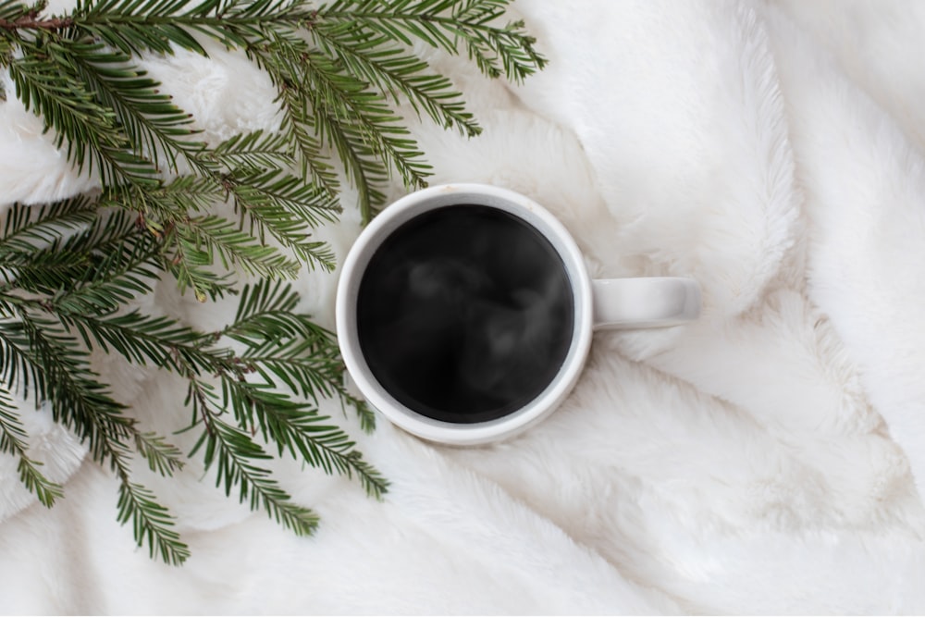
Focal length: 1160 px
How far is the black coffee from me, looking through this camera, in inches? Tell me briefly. Around 16.3 in.
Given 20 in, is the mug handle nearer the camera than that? Yes.
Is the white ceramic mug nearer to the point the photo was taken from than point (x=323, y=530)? Yes.
